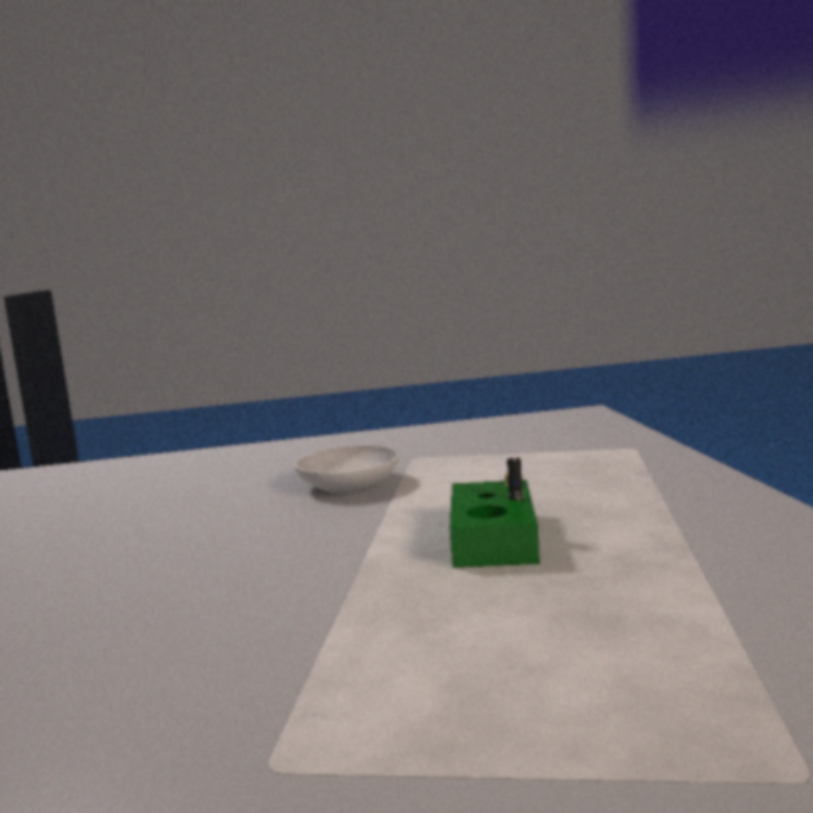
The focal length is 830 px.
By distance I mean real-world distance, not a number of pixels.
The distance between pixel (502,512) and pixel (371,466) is 256 mm.
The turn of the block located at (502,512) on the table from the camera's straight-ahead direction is 5 degrees.
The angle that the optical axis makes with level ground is 11 degrees.
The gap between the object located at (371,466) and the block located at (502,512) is 106 mm.
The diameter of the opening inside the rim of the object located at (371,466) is 102 mm.
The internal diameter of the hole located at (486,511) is 32 mm.
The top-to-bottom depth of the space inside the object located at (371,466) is 25 mm.
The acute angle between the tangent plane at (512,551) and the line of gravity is 0 degrees.
